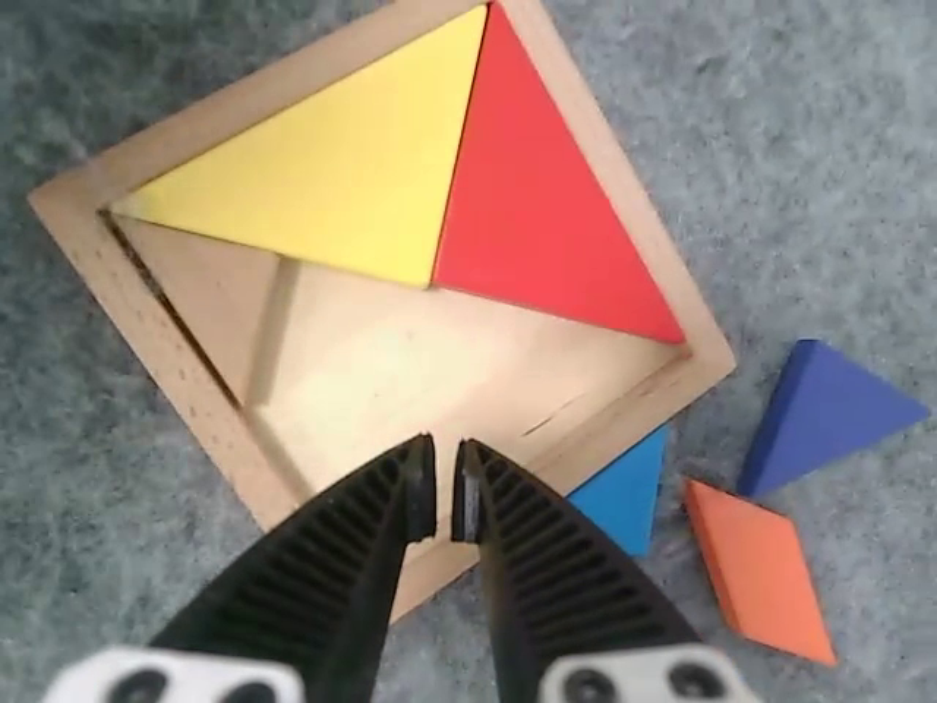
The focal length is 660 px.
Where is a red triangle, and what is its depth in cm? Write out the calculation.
Pixel: (535, 237)
Edges: (438, 256), (590, 171)
Span in pixels = √((590 - 438)² + (256 - 171)²) = 174 px
Physical span ≈ 4.5 cm
Depth = focal length × physical span / span in pixels = 660 × 4.5 / 174 = 17.1 cm
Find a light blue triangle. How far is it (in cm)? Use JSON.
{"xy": [617, 498], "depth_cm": 16.7}
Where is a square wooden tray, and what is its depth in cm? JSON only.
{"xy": [297, 369], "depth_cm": 15.5}
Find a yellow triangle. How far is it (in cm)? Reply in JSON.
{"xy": [340, 182], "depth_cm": 15.0}
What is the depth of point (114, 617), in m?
0.149
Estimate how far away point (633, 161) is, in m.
0.179
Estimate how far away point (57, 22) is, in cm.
14.3
